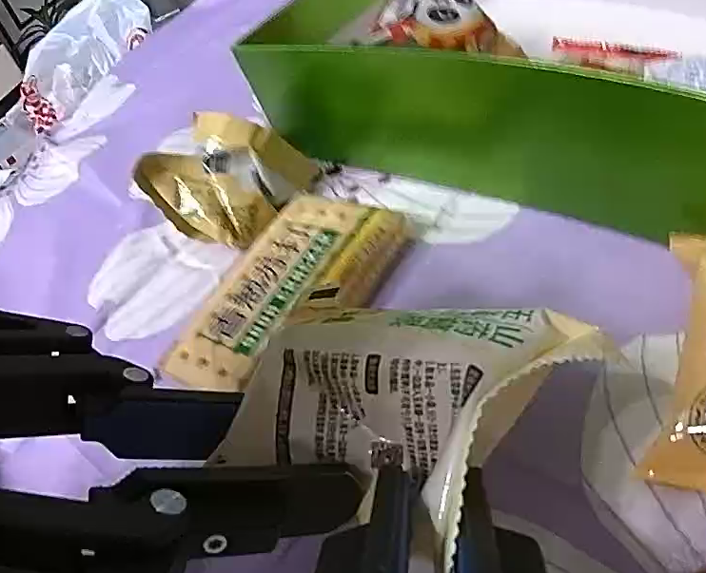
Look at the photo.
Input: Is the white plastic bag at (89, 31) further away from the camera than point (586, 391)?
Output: Yes
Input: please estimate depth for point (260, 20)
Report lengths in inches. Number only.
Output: 17.7
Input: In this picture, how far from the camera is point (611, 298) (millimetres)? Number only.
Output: 187
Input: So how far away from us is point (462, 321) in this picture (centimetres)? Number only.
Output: 12.7
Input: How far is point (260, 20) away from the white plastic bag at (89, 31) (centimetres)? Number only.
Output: 46.6
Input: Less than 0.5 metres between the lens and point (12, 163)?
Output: No
